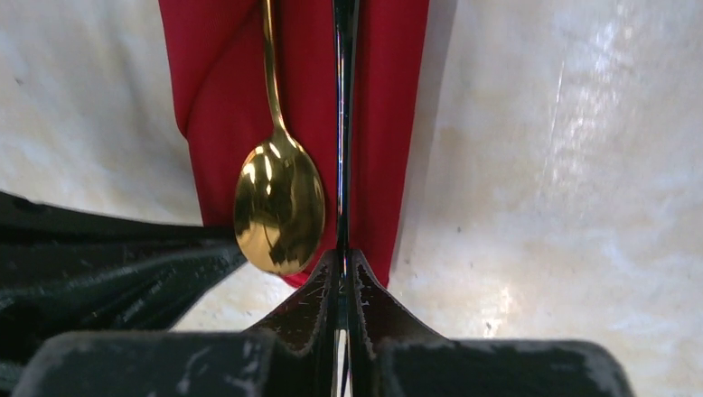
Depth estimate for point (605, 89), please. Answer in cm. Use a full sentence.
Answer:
Point (605, 89) appears at a camera distance of 11.0 cm.
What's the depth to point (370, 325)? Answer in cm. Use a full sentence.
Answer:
Looking through the camera, point (370, 325) is about 7.7 cm away.
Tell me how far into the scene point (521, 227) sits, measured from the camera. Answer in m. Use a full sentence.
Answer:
The range from the camera to point (521, 227) is 0.142 m.
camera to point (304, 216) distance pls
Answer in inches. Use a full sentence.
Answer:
In camera coordinates, point (304, 216) has a depth of 5.7 in.
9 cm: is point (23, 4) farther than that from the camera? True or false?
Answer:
True.
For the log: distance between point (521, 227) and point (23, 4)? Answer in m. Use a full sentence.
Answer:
A string stretched from point (521, 227) to point (23, 4) would measure 0.213 m.
